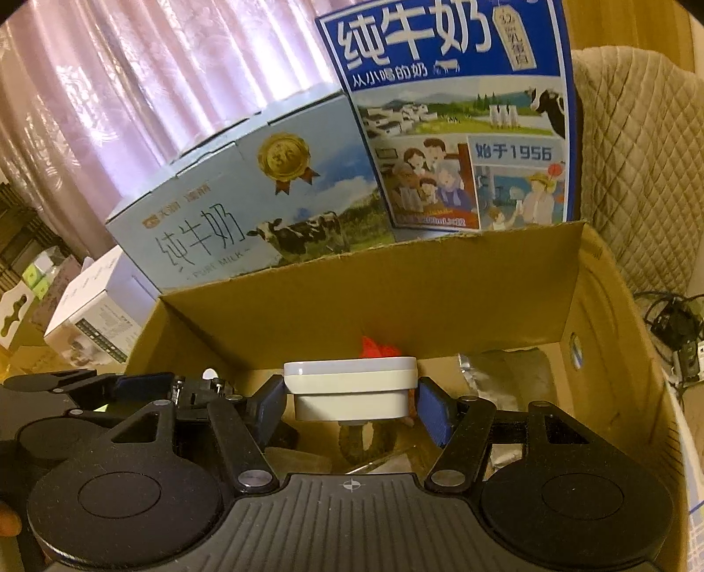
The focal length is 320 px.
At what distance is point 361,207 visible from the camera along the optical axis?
12.66 inches

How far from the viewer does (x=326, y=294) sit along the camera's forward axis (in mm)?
229

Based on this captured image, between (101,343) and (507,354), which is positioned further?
(101,343)

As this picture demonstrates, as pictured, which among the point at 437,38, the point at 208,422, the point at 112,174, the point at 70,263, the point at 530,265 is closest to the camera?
the point at 208,422

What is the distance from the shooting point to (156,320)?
0.811 feet

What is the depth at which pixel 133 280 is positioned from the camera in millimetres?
389

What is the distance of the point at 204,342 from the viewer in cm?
30.2

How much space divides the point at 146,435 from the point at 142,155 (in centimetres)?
142.8

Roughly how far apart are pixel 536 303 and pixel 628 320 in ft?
0.311

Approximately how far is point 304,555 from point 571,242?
20.2 centimetres

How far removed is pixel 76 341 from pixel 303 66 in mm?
1079

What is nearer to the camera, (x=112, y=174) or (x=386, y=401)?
(x=386, y=401)

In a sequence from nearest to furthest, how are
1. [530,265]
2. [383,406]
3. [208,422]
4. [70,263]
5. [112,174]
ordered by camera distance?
[208,422] < [383,406] < [530,265] < [70,263] < [112,174]

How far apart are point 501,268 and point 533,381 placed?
0.087 m

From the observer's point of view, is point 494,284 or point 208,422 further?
point 494,284

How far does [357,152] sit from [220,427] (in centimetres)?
26.8

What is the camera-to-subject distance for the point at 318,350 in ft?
0.953

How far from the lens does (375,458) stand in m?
0.230

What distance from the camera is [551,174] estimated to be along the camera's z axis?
25.5 cm

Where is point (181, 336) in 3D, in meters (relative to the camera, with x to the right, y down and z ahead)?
(-0.156, 0.029, 0.273)

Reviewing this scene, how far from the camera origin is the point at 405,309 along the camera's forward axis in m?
0.232

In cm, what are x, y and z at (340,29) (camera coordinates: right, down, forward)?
(-1.1, -26.1, 23.2)

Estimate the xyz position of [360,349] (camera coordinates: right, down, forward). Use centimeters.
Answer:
(0.7, 3.8, 27.9)
